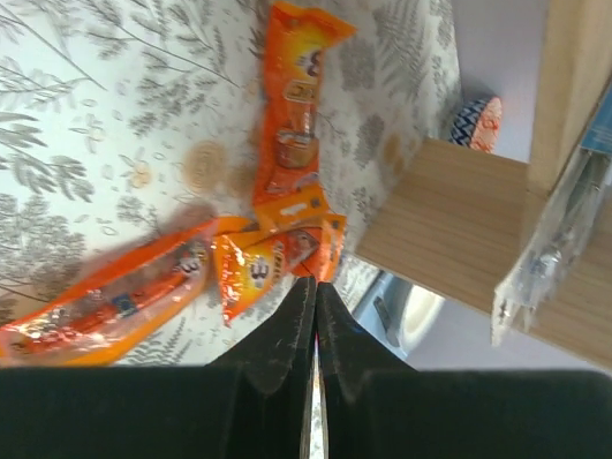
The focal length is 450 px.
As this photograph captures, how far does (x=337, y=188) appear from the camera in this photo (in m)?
0.486

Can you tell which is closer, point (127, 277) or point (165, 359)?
point (127, 277)

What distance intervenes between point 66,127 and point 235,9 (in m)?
0.137

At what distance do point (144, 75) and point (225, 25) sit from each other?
0.069 m

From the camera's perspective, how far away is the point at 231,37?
31.0 cm

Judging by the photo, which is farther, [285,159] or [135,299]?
[285,159]

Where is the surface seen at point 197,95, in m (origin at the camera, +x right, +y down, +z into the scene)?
(-0.072, -0.090, 0.306)

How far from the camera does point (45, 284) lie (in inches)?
10.57

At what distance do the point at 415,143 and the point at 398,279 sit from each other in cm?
22.5

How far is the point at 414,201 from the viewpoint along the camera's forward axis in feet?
1.934

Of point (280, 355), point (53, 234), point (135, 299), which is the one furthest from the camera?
point (135, 299)

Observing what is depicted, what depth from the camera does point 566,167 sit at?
0.278m

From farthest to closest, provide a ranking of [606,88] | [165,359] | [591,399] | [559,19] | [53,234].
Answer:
[165,359] → [606,88] → [53,234] → [559,19] → [591,399]

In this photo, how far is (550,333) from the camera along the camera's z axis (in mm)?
445

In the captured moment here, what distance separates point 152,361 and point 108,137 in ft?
0.602

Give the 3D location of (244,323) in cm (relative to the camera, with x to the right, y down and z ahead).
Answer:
(-5.9, 9.1, 44.0)

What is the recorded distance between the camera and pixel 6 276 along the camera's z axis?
0.819 feet

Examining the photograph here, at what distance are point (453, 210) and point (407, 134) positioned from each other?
0.114m

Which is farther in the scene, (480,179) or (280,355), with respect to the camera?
(480,179)

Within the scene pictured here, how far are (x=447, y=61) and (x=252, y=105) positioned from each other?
35.7 centimetres

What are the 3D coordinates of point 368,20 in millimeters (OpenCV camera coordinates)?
(59, -197, 425)

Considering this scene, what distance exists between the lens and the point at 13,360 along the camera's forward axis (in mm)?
243

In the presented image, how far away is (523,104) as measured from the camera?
641mm
